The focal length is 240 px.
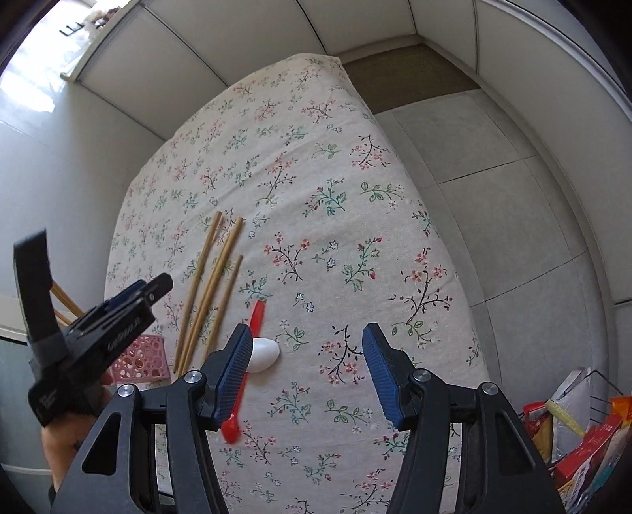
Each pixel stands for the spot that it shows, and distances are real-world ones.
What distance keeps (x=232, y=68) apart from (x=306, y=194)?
81.9 centimetres

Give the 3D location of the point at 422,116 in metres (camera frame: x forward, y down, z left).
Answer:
(0.561, -0.449, -0.338)

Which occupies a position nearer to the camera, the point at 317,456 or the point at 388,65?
the point at 317,456

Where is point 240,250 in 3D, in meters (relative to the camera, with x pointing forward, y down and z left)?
(0.282, -0.020, 0.082)

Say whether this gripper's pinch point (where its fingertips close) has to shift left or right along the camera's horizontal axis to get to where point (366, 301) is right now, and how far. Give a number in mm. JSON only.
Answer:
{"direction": "right", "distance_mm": 51}

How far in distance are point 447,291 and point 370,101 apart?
2.415 ft

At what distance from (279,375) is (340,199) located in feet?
0.62

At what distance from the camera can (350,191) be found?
0.784 ft

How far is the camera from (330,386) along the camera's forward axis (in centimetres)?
20.6

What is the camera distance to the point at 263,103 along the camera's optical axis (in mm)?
345

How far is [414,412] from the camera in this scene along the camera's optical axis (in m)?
0.06

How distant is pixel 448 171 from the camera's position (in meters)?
0.50

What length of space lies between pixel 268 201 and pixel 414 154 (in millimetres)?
475

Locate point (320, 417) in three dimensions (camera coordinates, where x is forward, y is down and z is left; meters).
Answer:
(0.202, 0.144, -0.012)

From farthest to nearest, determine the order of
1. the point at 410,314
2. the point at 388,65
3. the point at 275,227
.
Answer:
the point at 388,65 > the point at 275,227 > the point at 410,314

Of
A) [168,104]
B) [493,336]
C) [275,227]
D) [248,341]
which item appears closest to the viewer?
[248,341]

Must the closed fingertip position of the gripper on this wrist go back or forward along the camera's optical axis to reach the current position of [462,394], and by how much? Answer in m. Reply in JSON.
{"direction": "back", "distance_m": 0.064}

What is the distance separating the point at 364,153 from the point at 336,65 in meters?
0.30

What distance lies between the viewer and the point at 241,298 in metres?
0.27

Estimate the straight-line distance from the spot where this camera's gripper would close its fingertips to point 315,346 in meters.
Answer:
0.10

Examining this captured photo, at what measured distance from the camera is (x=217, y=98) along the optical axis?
40.1 cm

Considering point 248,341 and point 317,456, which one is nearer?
point 248,341

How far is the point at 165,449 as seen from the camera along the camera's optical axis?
10.61 inches

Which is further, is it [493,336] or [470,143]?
[470,143]

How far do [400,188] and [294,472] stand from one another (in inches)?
12.68

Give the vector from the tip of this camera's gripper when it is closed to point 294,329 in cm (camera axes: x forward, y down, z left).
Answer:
(10.4, 2.5, 1.5)

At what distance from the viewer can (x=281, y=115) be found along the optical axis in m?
0.32
